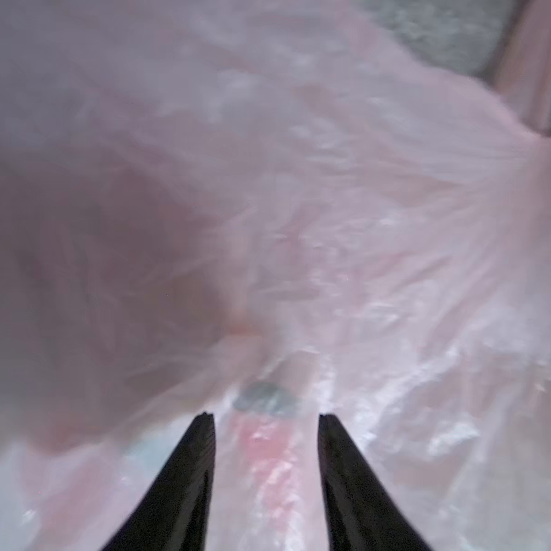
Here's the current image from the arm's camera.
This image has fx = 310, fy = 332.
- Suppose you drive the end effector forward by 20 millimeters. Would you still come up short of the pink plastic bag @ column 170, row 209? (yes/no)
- yes
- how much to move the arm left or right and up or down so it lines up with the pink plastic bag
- left 33 millimeters / up 54 millimeters
